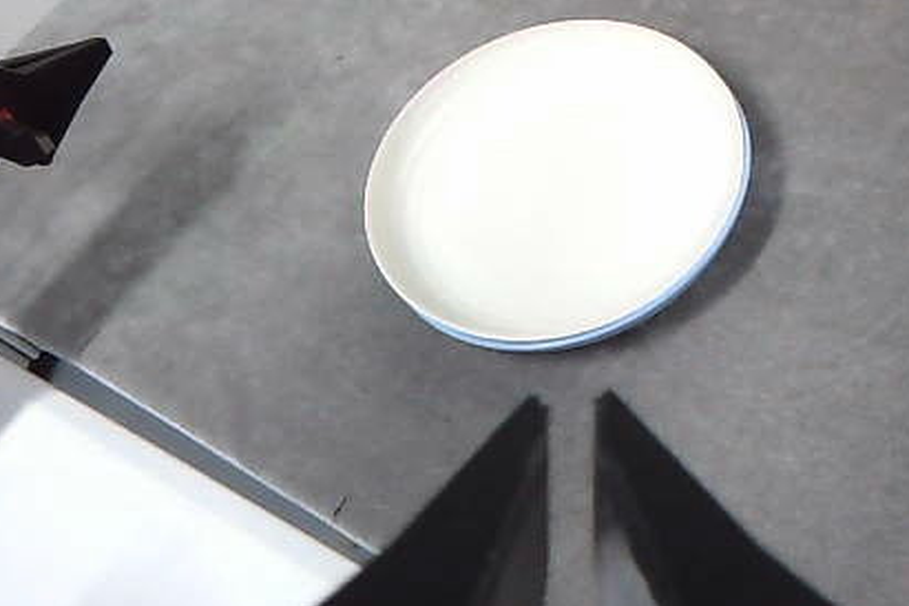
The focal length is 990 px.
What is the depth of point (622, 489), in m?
0.096
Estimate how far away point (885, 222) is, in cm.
46.6
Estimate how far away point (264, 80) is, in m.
0.692
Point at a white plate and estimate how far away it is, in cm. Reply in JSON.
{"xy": [560, 180], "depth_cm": 53.6}
